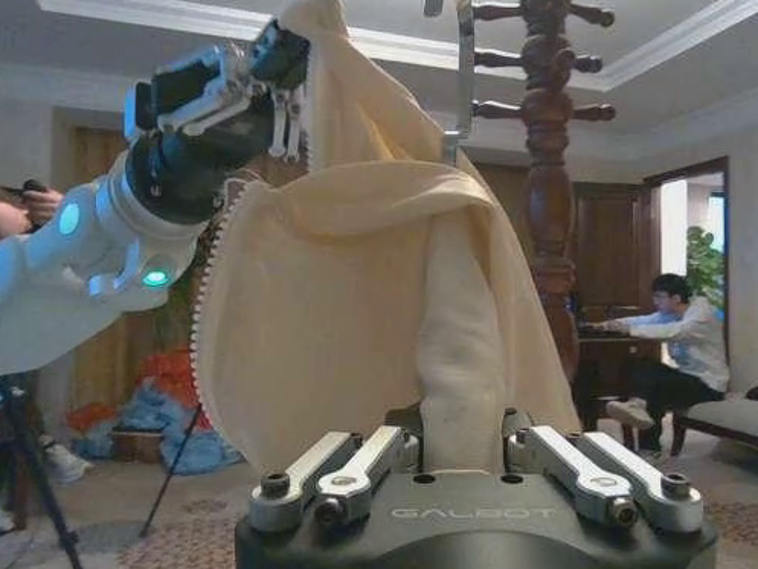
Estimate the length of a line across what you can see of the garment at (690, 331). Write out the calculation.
True size ≈ 41.3 cm
Opposite edges: (671, 358), (710, 305)
Apparent size = √((710 - 671)² + (358 - 305)²) = 66 px
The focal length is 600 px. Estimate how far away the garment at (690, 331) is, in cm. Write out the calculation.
Distance from the camera = focal length · true size / apparent size = 600 · 41.3 / 66 = 375.5 cm
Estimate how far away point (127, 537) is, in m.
2.44
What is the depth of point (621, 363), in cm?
375.3
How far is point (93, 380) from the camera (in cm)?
430.0
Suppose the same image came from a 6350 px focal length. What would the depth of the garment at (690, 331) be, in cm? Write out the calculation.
Distance from the camera = focal length · true size / apparent size = 6350 · 41.3 / 66 = 3973.6 cm
